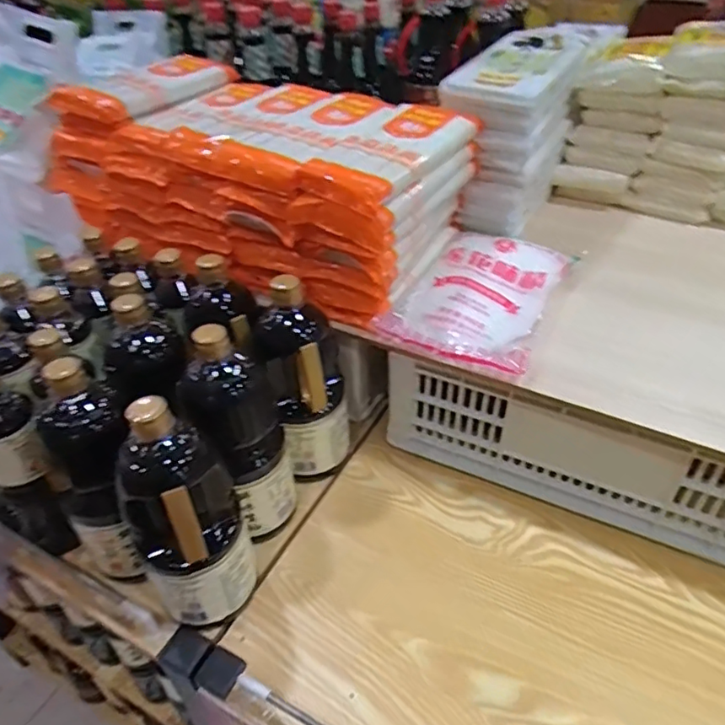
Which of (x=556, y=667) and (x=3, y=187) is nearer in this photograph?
(x=556, y=667)

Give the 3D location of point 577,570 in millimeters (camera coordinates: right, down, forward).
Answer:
(254, 245, 684)

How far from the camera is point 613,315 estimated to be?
72.4 cm

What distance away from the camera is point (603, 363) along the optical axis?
67.3cm

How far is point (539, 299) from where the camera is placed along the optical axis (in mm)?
739

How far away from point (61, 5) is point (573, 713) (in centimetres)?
170.5

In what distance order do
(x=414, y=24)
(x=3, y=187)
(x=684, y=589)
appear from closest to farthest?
(x=684, y=589)
(x=3, y=187)
(x=414, y=24)

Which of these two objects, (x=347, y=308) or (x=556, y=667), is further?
(x=347, y=308)

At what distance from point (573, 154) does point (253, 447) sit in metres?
0.722

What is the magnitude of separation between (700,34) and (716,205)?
0.890 ft

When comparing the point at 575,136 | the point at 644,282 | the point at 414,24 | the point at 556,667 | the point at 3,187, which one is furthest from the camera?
the point at 414,24

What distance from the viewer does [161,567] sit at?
56.5 cm

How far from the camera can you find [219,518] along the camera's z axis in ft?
1.885

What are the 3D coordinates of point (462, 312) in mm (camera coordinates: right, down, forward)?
(124, -62, 719)

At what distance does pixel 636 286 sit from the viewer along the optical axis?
772 millimetres

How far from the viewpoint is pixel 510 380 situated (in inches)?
25.99

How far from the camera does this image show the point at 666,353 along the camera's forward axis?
2.230ft

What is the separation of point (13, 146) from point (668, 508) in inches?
42.14

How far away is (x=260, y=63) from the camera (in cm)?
105.7

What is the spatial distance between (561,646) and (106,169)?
32.97 inches

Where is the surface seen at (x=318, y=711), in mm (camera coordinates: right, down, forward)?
(-43, 340, 565)

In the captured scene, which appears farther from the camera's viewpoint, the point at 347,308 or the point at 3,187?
the point at 3,187

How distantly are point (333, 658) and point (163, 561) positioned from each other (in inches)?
8.06
